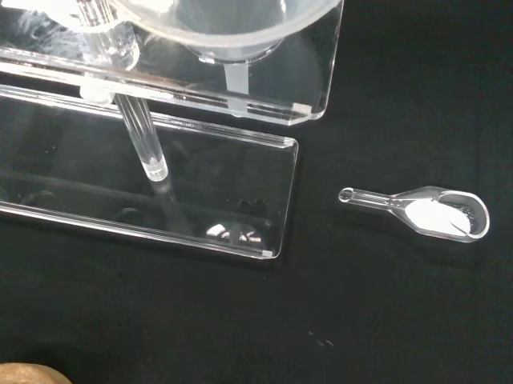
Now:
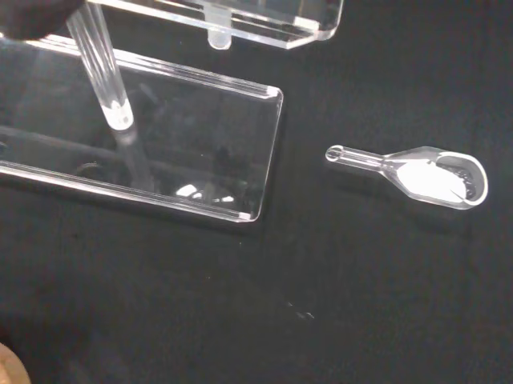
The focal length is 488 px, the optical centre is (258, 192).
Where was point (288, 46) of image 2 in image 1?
[289, 123]
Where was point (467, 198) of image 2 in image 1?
[471, 231]
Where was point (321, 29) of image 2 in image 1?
[312, 111]
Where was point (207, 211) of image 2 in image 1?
[234, 250]
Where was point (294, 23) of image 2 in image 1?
[292, 108]
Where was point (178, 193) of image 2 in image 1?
[208, 232]
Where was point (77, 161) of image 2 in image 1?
[117, 206]
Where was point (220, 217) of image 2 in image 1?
[246, 255]
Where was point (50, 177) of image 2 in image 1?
[98, 224]
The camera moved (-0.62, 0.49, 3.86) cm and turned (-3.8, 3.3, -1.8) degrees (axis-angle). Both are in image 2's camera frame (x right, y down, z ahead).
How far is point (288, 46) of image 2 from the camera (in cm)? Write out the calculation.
Match in image 1: (289, 123)
Lens distortion: small
Without the rotation = (289, 123) rotated by (3.8, -3.3, 1.8) degrees = (264, 90)
Disparity in y = 90 - 46 = 44 px
Pixels from centre = 90 - 192 = -102 px
Depth = (focal length * move down - pixels from centre * move ahead) / disparity = (488 * 0.49 - (-102) * 3.86) / 44 = (239.12 - (-393.72)) / 44 = 632.84 / 44 = 14.4 cm
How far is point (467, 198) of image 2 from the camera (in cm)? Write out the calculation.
Match in image 1: (471, 231)
Lens distortion: small
Without the rotation = (471, 231) rotated by (3.8, -3.3, 1.8) degrees = (437, 204)
Disparity in x = 437 - 467 = -30 px
Pixels from centre = 437 - 258 = 179 px
Depth = (focal length * move right - pixels from centre * move ahead) / disparity = (488 * (-0.62) - 179 * 3.86) / (-30) = (-302.56 - 690.94) / (-30) = -993.5 / (-30) = 33.1 cm
